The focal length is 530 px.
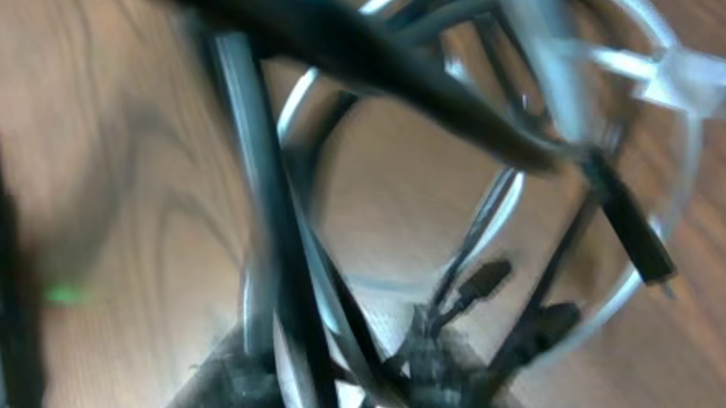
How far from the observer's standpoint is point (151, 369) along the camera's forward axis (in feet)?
1.171

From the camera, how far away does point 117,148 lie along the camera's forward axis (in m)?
0.431

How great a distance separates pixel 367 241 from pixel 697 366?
165 millimetres

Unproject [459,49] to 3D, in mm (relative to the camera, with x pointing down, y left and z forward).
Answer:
(-93, -58, 319)

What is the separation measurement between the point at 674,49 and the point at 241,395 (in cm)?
28.6

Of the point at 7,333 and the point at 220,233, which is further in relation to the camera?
the point at 7,333

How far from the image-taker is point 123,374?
36.6cm

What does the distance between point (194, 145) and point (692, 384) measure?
1.090 feet

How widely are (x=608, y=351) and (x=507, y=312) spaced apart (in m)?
0.047

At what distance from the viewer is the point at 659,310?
0.248 meters

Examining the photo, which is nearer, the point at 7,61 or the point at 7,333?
the point at 7,333

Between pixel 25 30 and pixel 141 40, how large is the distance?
8.04 inches

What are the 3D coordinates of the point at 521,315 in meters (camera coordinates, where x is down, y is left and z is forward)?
(0.054, -0.077, 0.270)

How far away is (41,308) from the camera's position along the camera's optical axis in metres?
0.419

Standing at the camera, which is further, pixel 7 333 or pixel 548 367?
pixel 7 333

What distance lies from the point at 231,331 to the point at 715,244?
263 mm

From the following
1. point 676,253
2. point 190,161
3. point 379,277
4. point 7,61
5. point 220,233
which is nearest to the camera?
point 676,253

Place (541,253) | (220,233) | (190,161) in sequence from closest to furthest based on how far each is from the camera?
(541,253), (220,233), (190,161)

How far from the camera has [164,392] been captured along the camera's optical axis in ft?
1.139

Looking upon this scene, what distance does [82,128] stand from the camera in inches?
18.10

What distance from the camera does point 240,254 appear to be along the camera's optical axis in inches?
13.78

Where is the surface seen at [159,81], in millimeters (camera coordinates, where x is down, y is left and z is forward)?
(-104, 171, 431)

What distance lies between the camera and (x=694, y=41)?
27.0cm
